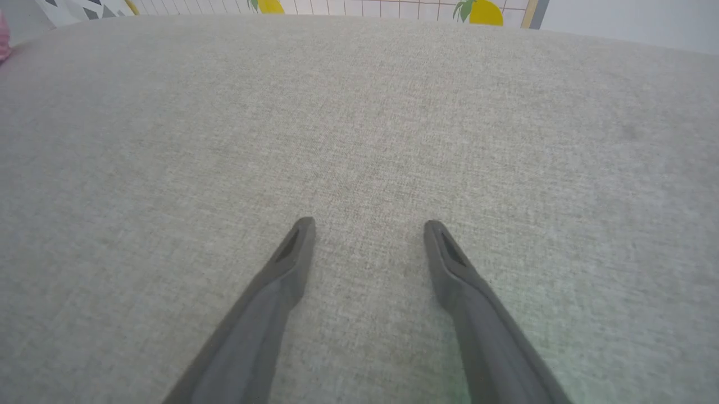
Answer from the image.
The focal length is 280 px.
closest to lens, the spot at <230, 85> or the spot at <183, 49>: The spot at <230, 85>.
the spot at <564, 106> camera range: 14.9 cm.
the spot at <277, 318> compared to the spot at <525, 213>, nearer: The spot at <277, 318>.
lens-to-spot at <572, 299> distance: 8.7 cm.
depth reading for the spot at <622, 73>: 17.4 cm.
the spot at <525, 213> → the spot at <572, 299> length: 3.4 cm.
